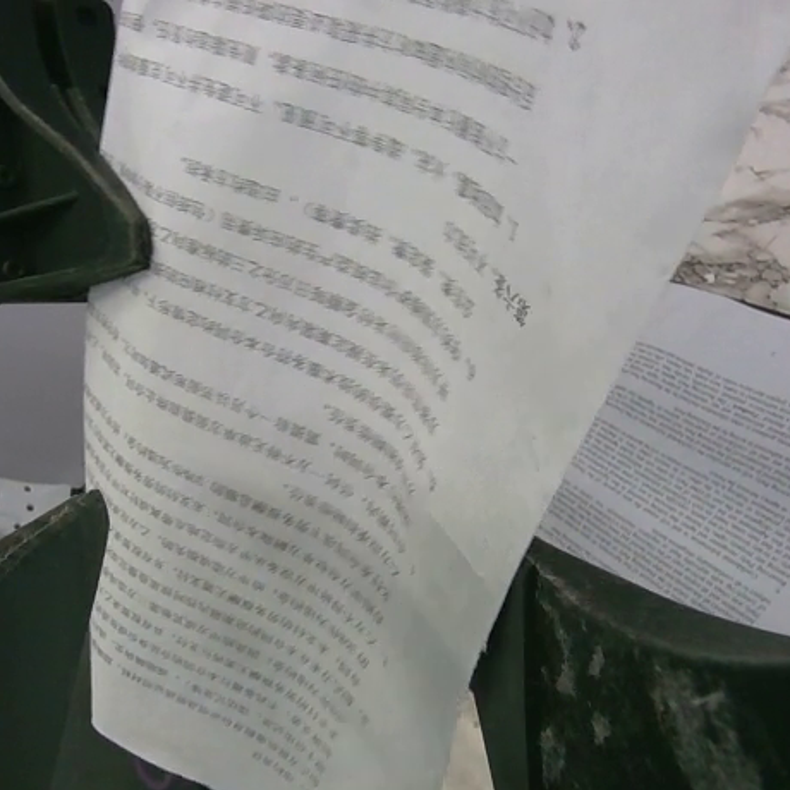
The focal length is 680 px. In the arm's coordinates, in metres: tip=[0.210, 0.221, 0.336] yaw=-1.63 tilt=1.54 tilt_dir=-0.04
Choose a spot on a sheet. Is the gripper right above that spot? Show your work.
Sheet: at (701, 488)
Spot straight below the gripper: (670, 746)
Error right in the picture ≈ 0.062 m
Error up in the picture ≈ 0.132 m
Picture right, in the arm's axes = (cos(yaw), sin(yaw)) = (cos(-1.63), sin(-1.63)) = (-0.059, -0.998)
Picture up, in the arm's axes = (-sin(yaw), cos(yaw)) = (0.998, -0.059)
Move = error right · picture right + error up · picture up = 0.062 · (-0.059, -0.998) + 0.132 · (0.998, -0.059) = (0.128, -0.070) m
Goal = tip + move = (0.210, 0.221) + (0.128, -0.070) = (0.338, 0.151) m
Distance to move = √(0.128² + (-0.070)²) = 0.146 m
Lined up (within 0.02 m)? 0.146 ≥ 0.02, so no
